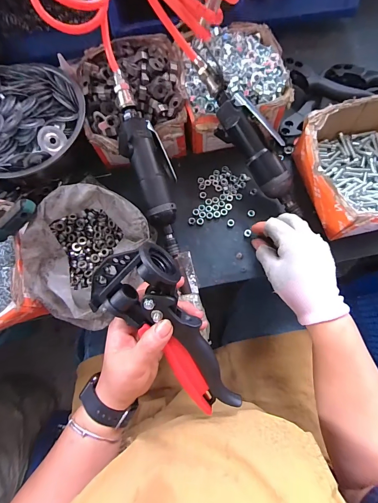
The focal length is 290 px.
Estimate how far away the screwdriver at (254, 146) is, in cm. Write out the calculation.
Edge pixels: (195, 58), (302, 217)
True span across the line of sight ≈ 25.0 cm
Span in pixels = √((302 - 195)² + (217 - 58)²) = 192 px
Depth = focal length × true span / span in pixels = 290 × 25.0 / 192 = 37.8 cm
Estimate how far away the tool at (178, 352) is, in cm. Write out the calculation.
Edge pixels: (129, 251), (207, 414)
True span across the line of sight ≈ 18.0 cm
Span in pixels = √((207 - 129)² + (414 - 251)²) = 181 px
Depth = focal length × true span / span in pixels = 290 × 18.0 / 181 = 28.8 cm
